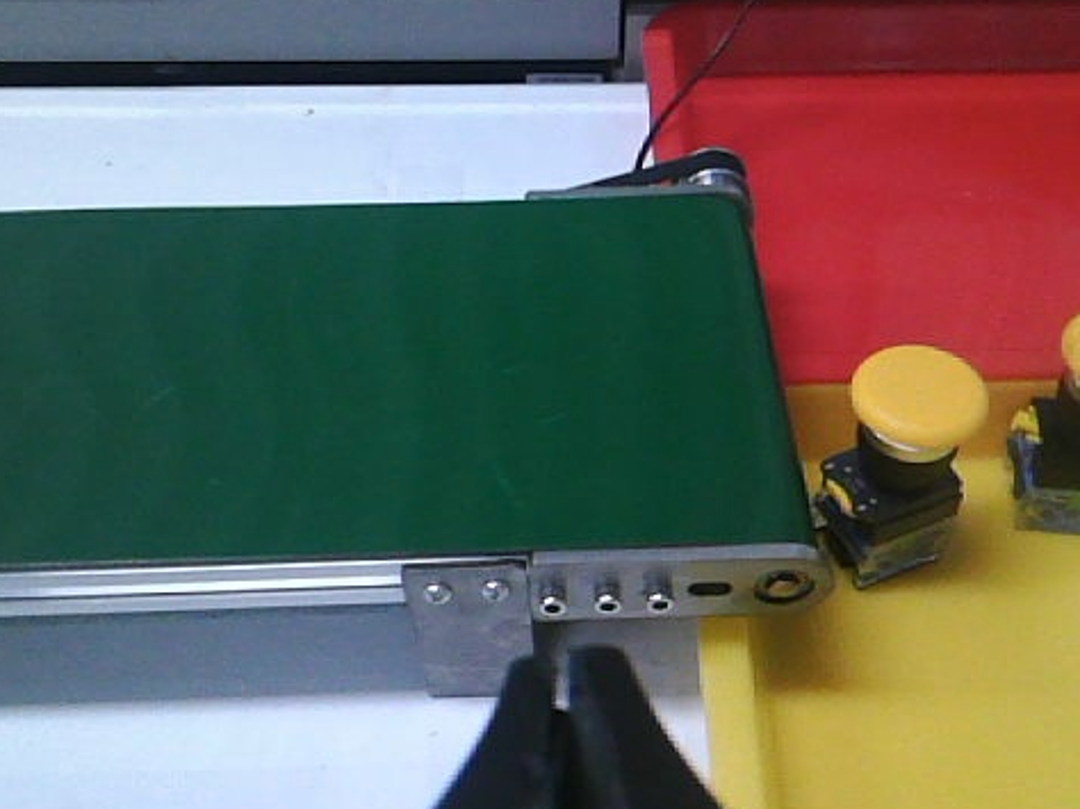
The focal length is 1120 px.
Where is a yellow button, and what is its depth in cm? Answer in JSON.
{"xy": [921, 397], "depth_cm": 31.6}
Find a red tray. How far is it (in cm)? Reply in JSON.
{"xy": [983, 165], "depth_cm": 51.1}
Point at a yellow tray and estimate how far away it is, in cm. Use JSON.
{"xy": [1017, 755], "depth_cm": 32.6}
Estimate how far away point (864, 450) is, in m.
0.33
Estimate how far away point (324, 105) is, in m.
0.56
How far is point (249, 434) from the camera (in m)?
0.32
